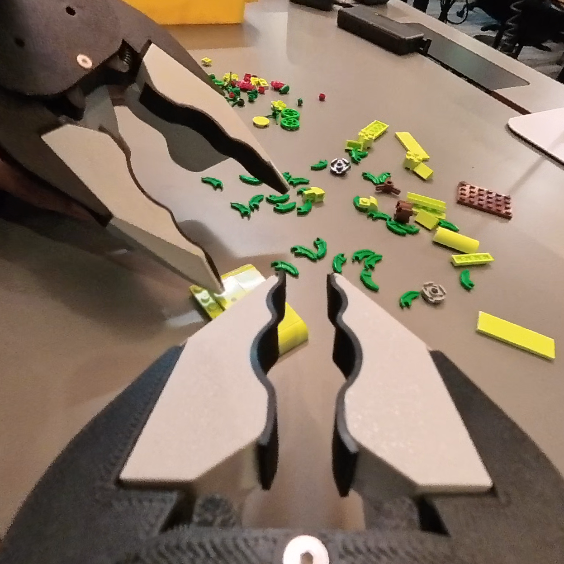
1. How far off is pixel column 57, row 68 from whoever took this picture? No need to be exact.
It's roughly 7 inches from the lens.
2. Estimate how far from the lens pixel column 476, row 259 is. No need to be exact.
Looks like 10 inches.
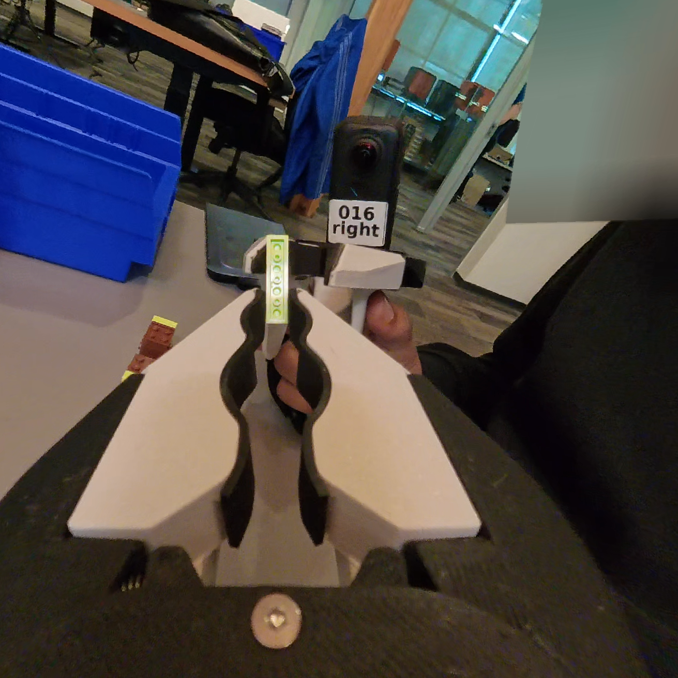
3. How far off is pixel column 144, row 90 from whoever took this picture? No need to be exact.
It's roughly 144 inches from the lens.
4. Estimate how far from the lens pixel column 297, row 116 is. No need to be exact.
Looks like 73 inches.
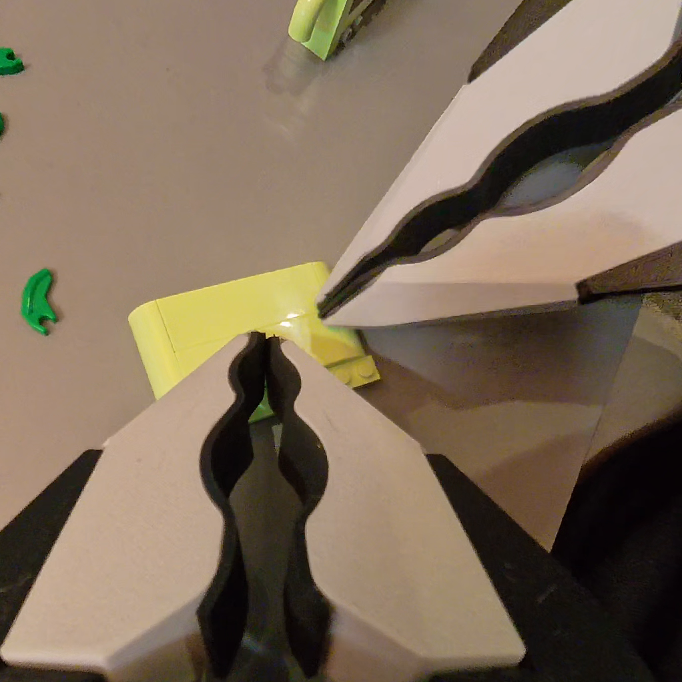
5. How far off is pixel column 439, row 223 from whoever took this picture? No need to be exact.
It's roughly 6 inches from the lens.
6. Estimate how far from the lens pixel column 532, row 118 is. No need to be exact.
Looks like 5 inches.
